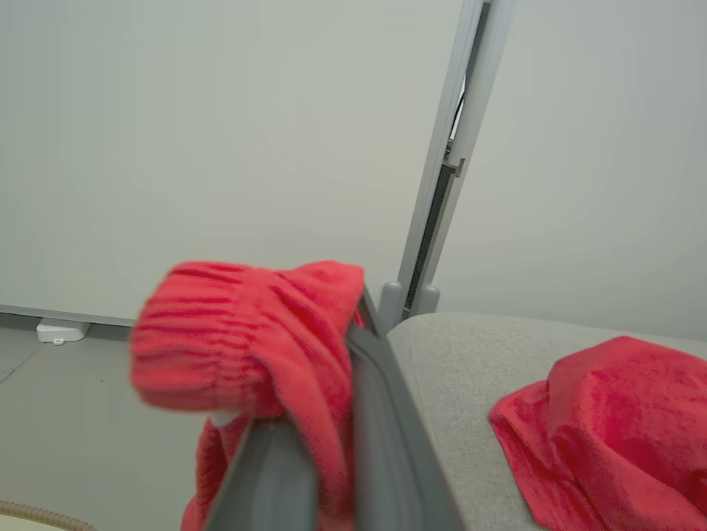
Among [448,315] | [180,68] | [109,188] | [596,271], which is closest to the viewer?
[448,315]

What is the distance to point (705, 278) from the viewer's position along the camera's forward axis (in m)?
0.771

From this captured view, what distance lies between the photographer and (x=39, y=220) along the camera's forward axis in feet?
2.091

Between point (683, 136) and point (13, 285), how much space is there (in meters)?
1.312

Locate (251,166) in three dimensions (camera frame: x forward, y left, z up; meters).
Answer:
(0.618, 0.178, 0.172)

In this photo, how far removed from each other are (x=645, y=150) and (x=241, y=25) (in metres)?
0.708

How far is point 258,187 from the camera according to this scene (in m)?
0.636

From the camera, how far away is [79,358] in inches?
28.83

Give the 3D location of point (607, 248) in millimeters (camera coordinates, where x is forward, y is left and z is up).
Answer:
(728, -508, 33)

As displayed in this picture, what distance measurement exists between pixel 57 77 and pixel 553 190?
859 millimetres

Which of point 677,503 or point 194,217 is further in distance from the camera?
point 194,217

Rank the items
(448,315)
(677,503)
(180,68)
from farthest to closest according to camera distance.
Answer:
(180,68), (448,315), (677,503)

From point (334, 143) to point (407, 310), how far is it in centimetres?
37.6

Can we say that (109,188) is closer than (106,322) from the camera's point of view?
Yes

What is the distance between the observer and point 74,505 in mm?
494

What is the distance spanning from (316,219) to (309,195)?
1.89 inches

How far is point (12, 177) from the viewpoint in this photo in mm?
598

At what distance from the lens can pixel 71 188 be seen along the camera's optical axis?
0.616m

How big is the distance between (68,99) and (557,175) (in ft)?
2.746

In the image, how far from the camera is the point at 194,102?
56.5cm

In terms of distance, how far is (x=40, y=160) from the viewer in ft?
1.931

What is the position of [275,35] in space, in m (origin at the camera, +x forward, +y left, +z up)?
(0.530, 0.117, 0.346)

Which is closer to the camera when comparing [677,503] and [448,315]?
[677,503]
